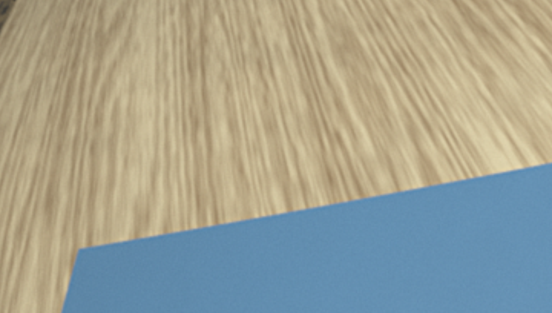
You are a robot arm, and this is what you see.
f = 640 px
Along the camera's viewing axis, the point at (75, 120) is 476 mm out.
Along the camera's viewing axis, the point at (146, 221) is 369 mm out.
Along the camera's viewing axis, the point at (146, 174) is 402 mm out.
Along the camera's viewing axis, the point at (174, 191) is 382 mm out.
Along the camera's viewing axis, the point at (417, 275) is 286 mm out.
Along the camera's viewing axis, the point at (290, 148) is 378 mm out.
